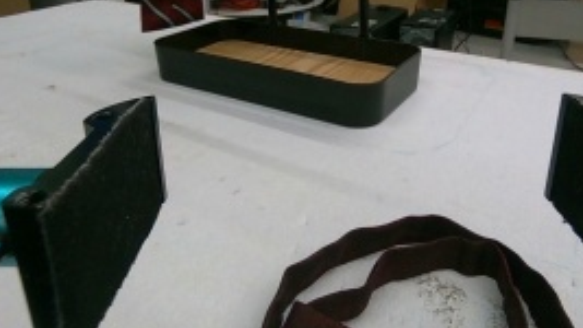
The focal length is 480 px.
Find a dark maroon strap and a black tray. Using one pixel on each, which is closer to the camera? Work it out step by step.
Dark maroon strap: pixel (435, 246), depth ≈ 18.1 cm
Black tray: pixel (352, 103), depth ≈ 29.5 cm
Comparison: 18.1 < 29.5
Closer: dark maroon strap
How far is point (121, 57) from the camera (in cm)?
44.5
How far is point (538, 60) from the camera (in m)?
2.39
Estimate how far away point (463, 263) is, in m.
0.18
